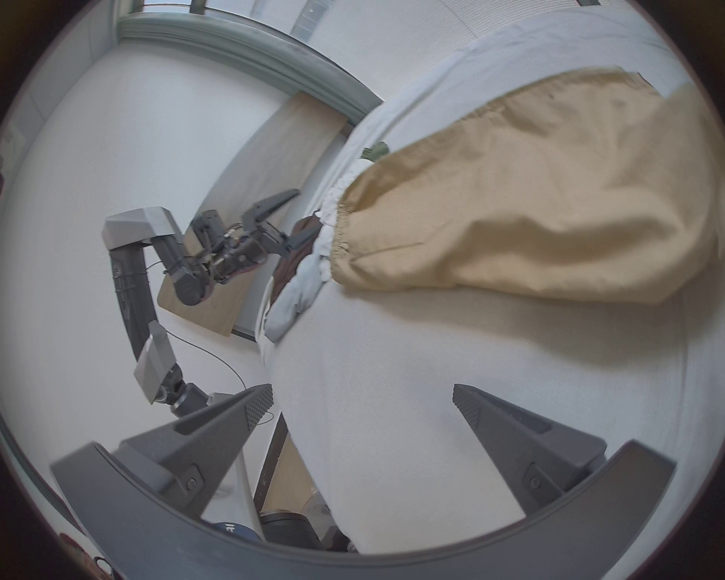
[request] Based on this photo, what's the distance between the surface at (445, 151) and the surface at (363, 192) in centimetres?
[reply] 13.2 cm
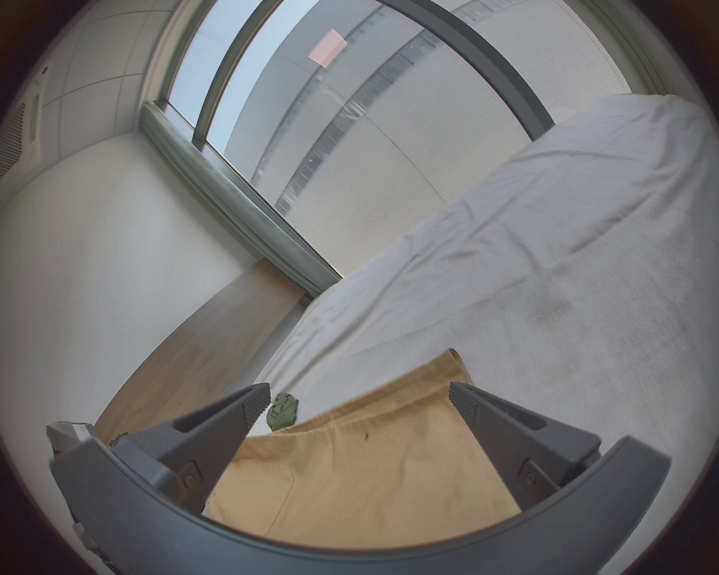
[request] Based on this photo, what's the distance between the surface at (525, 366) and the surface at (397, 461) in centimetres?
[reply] 14.4 cm
